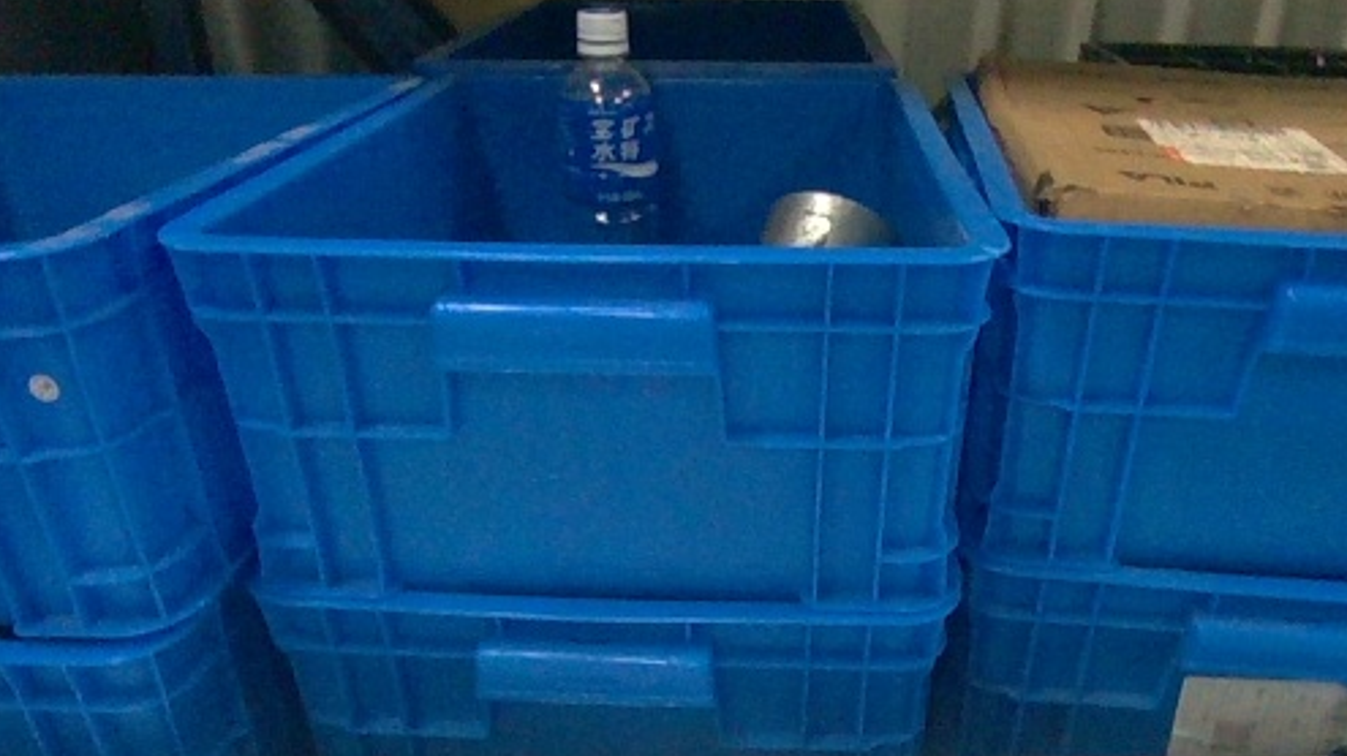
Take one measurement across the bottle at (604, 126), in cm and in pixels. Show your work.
True span: about 5.7 cm
Edge pixels: (560, 129), (653, 123)
Apparent span = sqrt((653 - 560)^2 + (129 - 123)^2) = 93 px
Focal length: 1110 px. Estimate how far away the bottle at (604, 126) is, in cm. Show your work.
Distance from the camera = focal length * true span / apparent span = 1110 * 5.7 / 93 = 68.0 cm
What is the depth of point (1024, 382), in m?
0.460
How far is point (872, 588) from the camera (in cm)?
46.6
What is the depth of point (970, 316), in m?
0.403
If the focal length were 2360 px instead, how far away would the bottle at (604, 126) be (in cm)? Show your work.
Distance from the camera = focal length * true span / apparent span = 2360 * 5.7 / 93 = 144.6 cm
